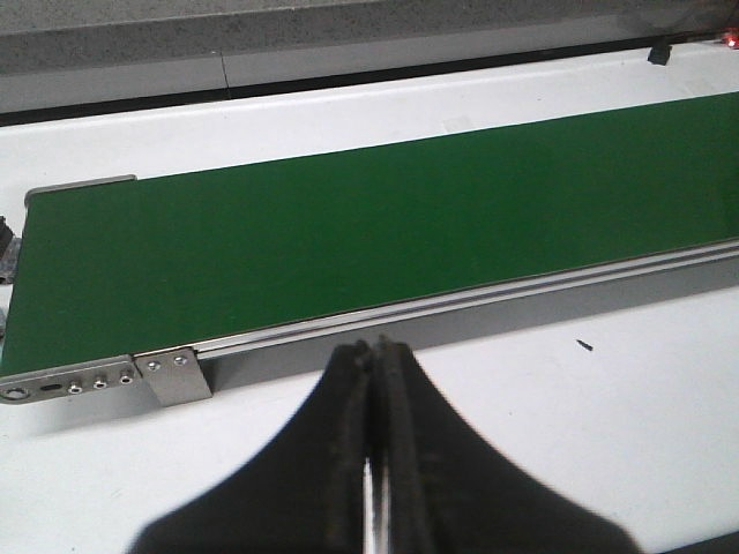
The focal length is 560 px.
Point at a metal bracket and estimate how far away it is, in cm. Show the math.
Position in the image: (173, 374)
Edge pixels: (147, 382), (201, 371)
Span in the image = sqrt((201 - 147)**2 + (382 - 371)**2) = 55 px
Real span ~ 3.3 cm
Distance = focal length * real span / span in the image = 560 * 3.3 / 55 = 33.6 cm
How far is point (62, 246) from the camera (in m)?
0.386
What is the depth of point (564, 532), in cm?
6.1
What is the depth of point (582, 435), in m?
0.383
